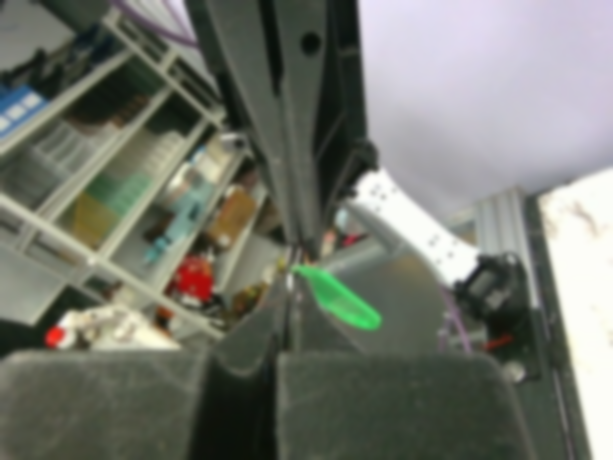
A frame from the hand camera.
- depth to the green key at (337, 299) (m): 0.158
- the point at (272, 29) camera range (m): 0.151
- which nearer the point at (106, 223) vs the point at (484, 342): point at (484, 342)
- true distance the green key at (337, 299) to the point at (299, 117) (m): 0.075
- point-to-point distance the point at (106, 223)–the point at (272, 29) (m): 2.059
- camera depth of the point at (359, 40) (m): 0.175
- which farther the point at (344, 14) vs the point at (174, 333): point at (174, 333)
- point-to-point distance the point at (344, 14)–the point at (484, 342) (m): 0.575
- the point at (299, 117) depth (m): 0.143
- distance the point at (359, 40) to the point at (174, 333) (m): 2.247
